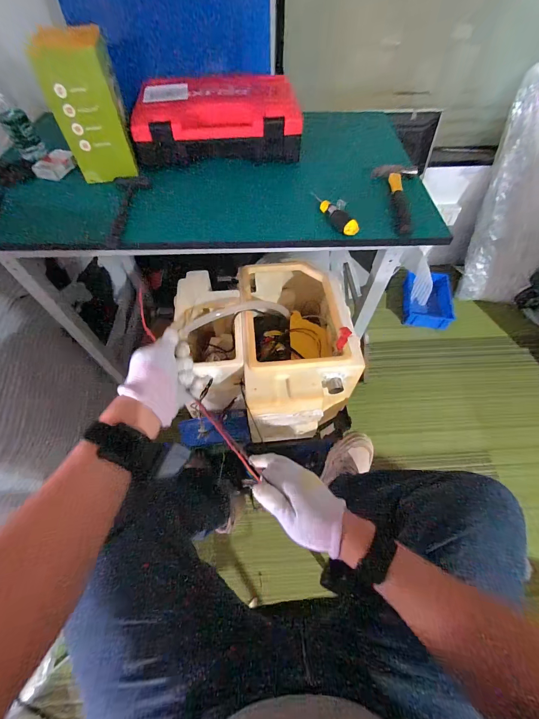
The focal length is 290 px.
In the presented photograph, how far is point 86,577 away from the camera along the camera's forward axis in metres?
0.27

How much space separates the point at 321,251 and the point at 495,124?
0.97 m

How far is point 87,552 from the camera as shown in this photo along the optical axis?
27.0 centimetres

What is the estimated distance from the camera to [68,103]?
548 mm

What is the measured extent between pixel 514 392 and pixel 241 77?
153.0 centimetres

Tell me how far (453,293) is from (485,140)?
0.66 metres

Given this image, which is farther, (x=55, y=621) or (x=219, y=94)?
(x=219, y=94)

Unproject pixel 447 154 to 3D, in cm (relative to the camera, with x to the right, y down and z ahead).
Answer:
(78.4, -90.2, 129.4)

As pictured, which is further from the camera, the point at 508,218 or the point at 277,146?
the point at 508,218

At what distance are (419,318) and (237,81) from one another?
1.15 meters

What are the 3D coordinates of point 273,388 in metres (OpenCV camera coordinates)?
(0.007, 0.054, 0.552)

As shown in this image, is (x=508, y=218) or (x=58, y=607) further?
(x=508, y=218)

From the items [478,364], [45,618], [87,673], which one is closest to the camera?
[45,618]

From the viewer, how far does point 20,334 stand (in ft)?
2.42

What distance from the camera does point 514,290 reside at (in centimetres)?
146.9

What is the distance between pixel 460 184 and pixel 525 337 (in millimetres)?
822

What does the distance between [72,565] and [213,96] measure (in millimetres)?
877

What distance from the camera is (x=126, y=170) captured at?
654 mm

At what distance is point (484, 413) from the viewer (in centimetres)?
143.6

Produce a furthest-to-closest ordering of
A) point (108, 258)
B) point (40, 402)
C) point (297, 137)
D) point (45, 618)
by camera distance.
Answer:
point (108, 258)
point (40, 402)
point (297, 137)
point (45, 618)

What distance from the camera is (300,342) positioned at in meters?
0.76

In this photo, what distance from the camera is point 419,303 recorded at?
1374 mm

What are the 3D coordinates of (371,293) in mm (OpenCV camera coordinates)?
(266, -171, 767)
